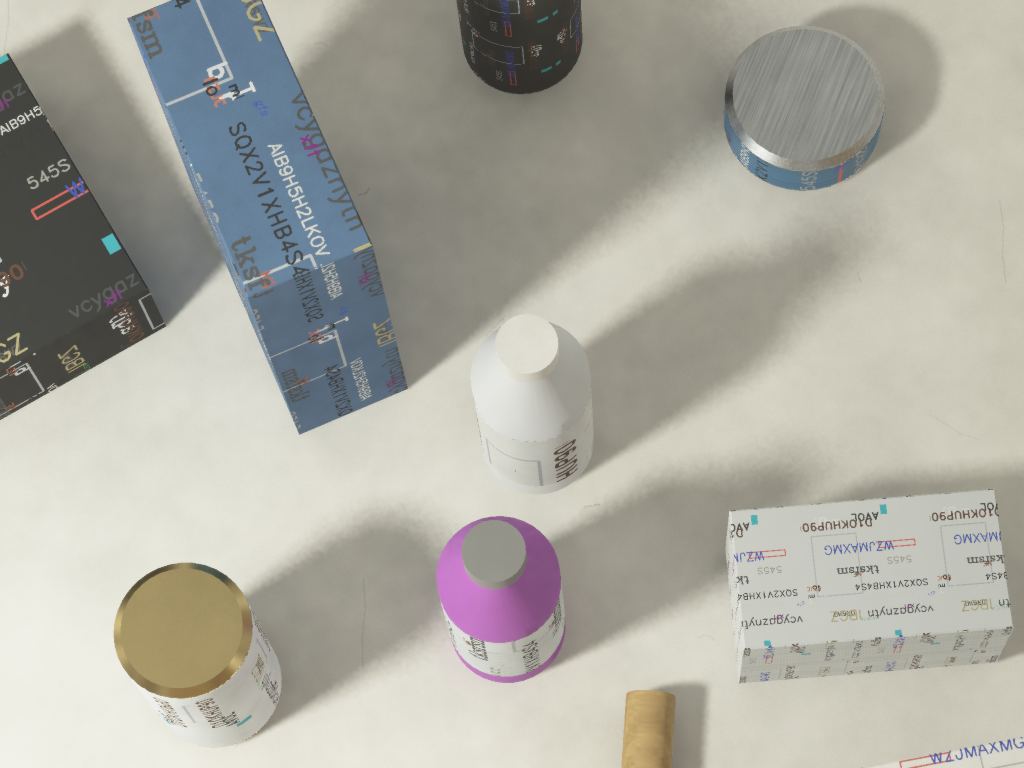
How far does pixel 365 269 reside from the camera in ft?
4.280

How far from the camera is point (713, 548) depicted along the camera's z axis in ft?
4.727

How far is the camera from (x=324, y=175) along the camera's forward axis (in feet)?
4.245

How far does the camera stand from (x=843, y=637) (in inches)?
53.03

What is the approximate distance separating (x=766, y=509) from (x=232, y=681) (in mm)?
274

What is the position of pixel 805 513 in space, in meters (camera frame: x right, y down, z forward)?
(0.144, 0.064, 1.368)

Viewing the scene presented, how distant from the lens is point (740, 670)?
139.1 centimetres

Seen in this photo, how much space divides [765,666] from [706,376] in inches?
6.69

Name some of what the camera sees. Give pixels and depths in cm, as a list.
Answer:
- bottle [502, 598]: 131.1 cm

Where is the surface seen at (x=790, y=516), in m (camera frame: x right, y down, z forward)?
(0.137, 0.065, 1.368)

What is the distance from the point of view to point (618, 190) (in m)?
1.508

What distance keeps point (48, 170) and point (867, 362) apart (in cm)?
44.2

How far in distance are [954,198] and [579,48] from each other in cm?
21.9

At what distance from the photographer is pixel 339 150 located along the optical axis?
59.96 inches

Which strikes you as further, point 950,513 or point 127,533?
point 127,533

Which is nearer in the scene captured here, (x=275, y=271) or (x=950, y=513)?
(x=275, y=271)

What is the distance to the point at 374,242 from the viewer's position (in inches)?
59.23

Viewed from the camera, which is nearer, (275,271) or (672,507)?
(275,271)
